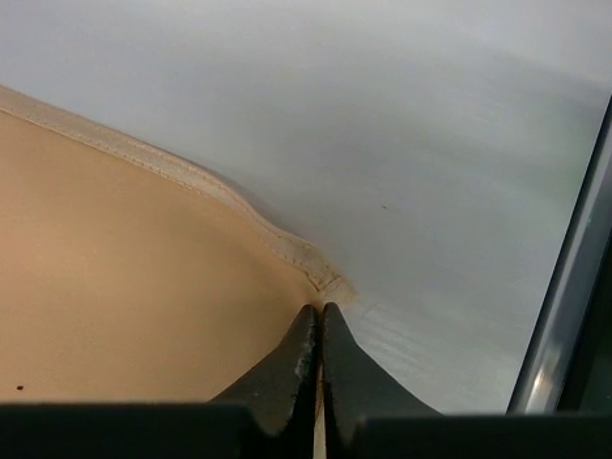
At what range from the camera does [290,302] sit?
15.4cm

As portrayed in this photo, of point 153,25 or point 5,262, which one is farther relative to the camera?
point 153,25

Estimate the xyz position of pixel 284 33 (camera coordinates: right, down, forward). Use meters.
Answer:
(-0.007, -0.067, 0.177)

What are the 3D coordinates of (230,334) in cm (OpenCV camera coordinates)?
(-2.2, 3.1, 15.2)

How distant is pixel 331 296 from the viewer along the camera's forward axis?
155 mm

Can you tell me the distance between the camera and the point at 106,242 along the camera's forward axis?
0.159 m

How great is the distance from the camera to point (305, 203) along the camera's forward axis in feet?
0.534

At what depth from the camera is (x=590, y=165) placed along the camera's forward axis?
16.5 centimetres

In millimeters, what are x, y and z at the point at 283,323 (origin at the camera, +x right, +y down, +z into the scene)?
(-7, 28, 153)

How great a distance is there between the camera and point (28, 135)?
169 millimetres

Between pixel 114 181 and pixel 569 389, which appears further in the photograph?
pixel 114 181

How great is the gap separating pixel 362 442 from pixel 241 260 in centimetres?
12.3

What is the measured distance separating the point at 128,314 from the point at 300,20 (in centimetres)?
11.2

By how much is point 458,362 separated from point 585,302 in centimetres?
4.3

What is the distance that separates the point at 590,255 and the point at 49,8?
0.649 ft

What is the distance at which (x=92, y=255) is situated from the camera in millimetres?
158

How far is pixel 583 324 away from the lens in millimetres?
147

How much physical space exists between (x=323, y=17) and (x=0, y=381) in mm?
154

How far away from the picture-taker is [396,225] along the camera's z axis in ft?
0.527

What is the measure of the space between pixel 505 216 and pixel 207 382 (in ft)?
0.344

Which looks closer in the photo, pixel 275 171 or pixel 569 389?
pixel 569 389
